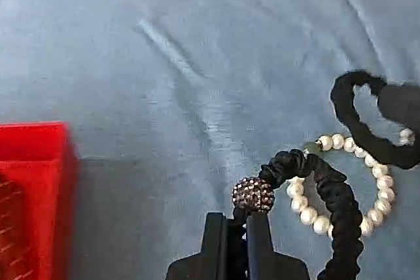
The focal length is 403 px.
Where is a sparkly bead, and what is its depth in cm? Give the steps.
Position in the image: (254, 196)
Edge pixels: (231, 199), (273, 192)
Size in the image = √((273 - 231)² + (199 - 192)²) = 43 px
True size ≈ 1.4 cm
Distance = focal length · true size / size in the image = 403 · 1.4 / 43 = 13.1 cm
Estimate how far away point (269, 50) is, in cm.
30.5
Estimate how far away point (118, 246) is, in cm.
20.2
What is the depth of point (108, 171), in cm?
23.0
